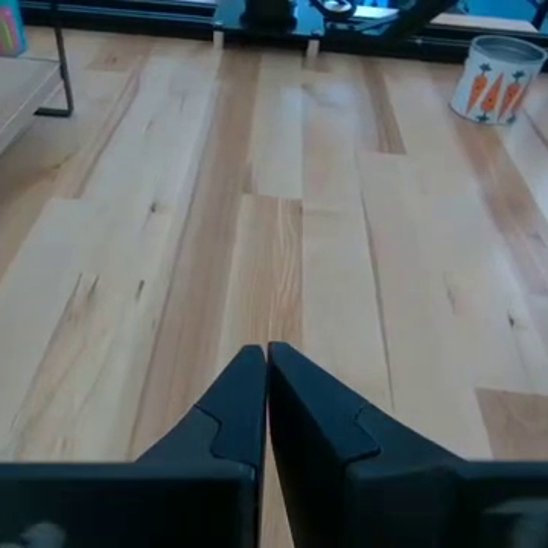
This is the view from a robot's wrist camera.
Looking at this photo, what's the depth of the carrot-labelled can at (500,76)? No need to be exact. 42 centimetres.
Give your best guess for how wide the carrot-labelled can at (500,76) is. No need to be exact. 6 centimetres.
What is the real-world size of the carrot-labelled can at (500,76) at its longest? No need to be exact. 8 centimetres.
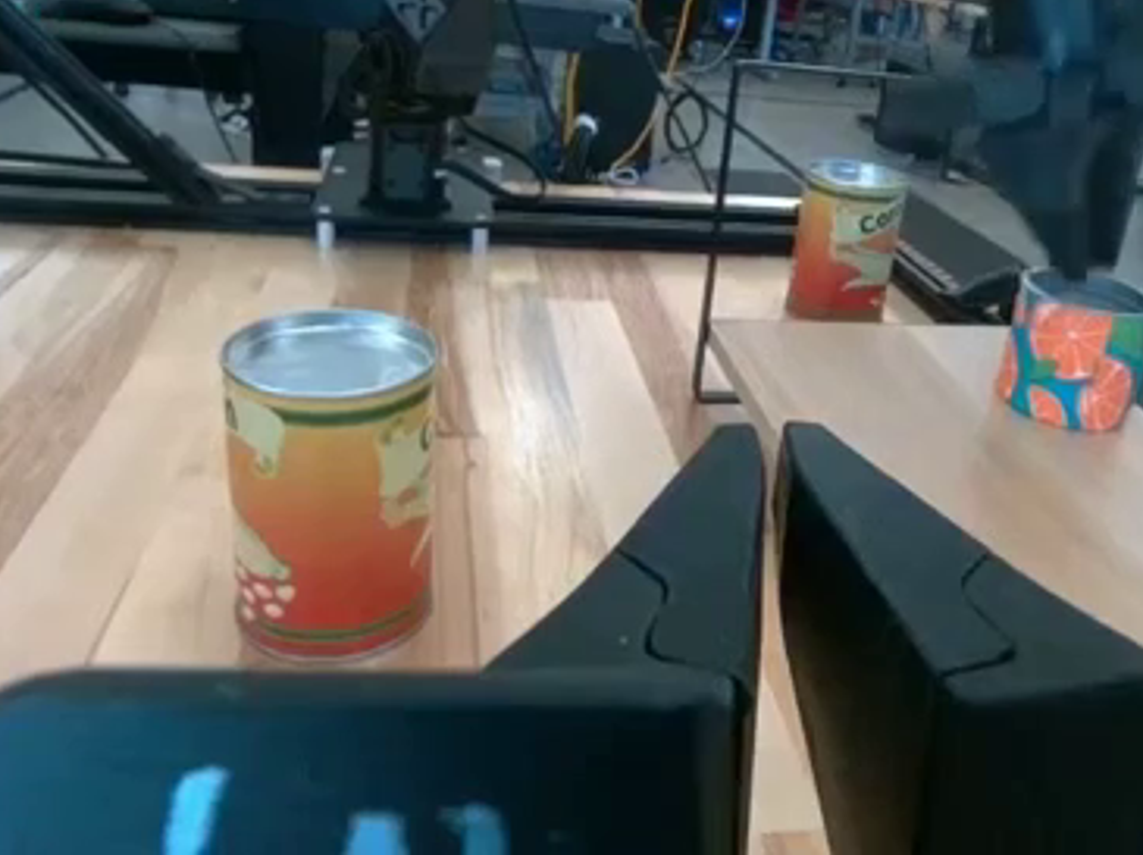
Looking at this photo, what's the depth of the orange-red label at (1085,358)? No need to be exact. 45 centimetres.
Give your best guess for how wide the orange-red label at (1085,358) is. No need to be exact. 6 centimetres.
